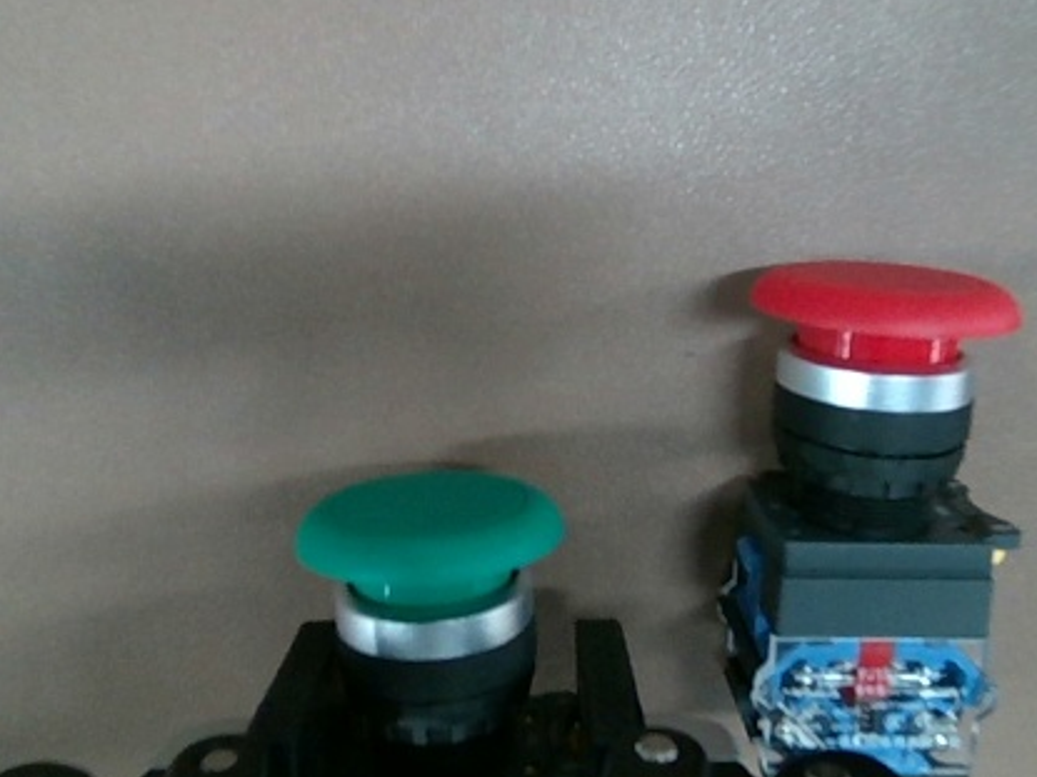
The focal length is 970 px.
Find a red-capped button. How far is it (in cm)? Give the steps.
Position in the image: (875, 316)
Endpoints: (773, 316), (1020, 316)
Size in pixels = 1020 - 773 = 247 px
Real size ~ 3.4 cm
Distance = focal length * real size / size in pixels = 970 * 3.4 / 247 = 13.4 cm
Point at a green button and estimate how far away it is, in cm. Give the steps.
Position in the image: (436, 540)
Endpoints: (298, 542), (558, 542)
Size in pixels = 558 - 298 = 260 px
Real size ~ 3.7 cm
Distance = focal length * real size / size in pixels = 970 * 3.7 / 260 = 13.8 cm
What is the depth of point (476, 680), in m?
0.133
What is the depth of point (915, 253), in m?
0.164
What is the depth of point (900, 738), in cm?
14.5
